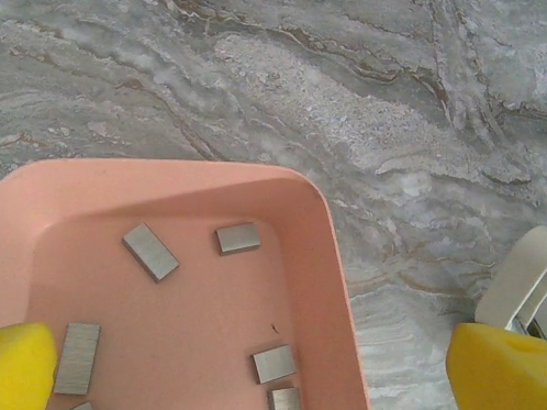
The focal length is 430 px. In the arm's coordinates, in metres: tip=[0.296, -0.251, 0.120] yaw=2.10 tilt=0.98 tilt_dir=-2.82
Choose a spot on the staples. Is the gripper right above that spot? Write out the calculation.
Staples: at (151, 251)
Where the gripper would land: (182, 383)
Gap right in the image: about -0.019 m
Gap up in the image: about 0.054 m
Image right, in the arm's axes = (cos(yaw), sin(yaw)) = (cos(2.10), sin(2.10)) = (-0.505, 0.863)
Image up, in the arm's axes = (-sin(yaw), cos(yaw)) = (-0.863, -0.505)
Move = gap right * image right + gap up * image up = -0.019 * (-0.505, 0.863) + 0.054 * (-0.863, -0.505) = (-0.037, -0.044) m
Goal = tip + move = (0.296, -0.251) + (-0.037, -0.044) = (0.259, -0.295) m
Distance to move = sqrt((-0.037)^2 + (-0.044)^2) = 0.057 m
Lined up (within 0.02 m)? 0.057 >= 0.02, so no
